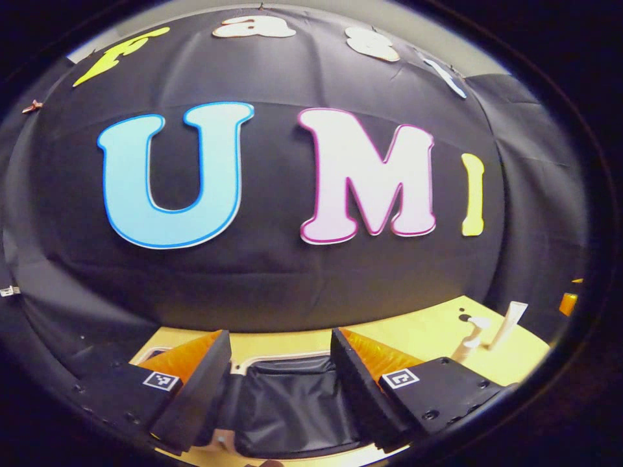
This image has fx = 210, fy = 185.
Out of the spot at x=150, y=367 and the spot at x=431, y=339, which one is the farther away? the spot at x=431, y=339
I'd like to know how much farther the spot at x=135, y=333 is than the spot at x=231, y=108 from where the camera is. roughly 0.07 meters
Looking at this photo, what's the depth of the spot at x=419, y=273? roughly 0.53 meters
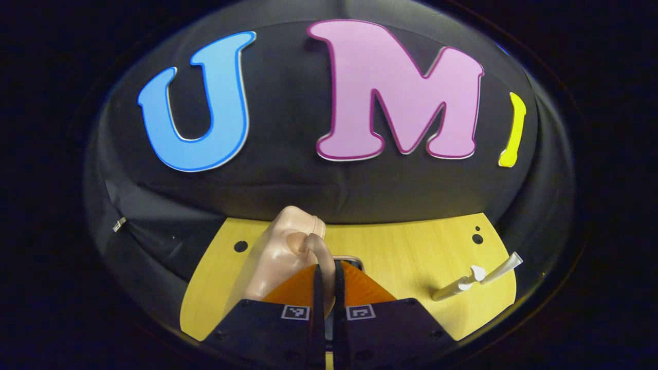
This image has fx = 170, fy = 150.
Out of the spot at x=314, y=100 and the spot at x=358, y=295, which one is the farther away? the spot at x=314, y=100
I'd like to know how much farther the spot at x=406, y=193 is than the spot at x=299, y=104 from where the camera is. roughly 0.15 meters
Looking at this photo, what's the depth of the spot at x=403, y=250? roughly 0.42 meters
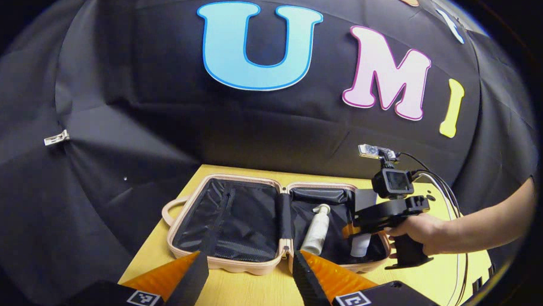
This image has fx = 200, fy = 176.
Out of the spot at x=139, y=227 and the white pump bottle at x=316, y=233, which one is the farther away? the spot at x=139, y=227
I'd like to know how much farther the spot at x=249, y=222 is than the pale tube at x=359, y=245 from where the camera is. roughly 0.12 meters
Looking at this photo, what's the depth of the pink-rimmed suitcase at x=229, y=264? roughly 0.29 meters
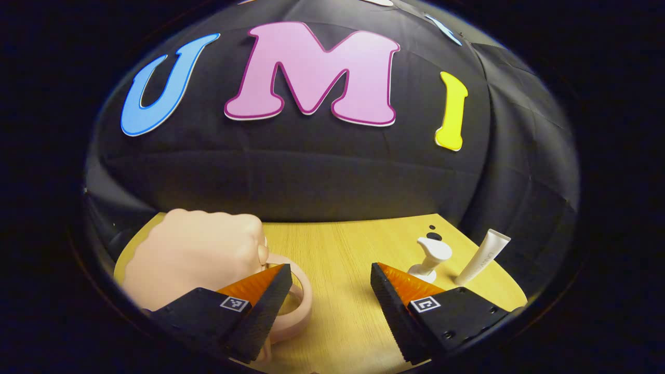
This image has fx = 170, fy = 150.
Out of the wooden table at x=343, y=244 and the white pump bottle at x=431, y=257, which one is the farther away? the wooden table
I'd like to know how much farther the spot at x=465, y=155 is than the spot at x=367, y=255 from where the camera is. roughly 0.16 meters
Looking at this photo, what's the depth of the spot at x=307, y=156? roughly 0.37 meters
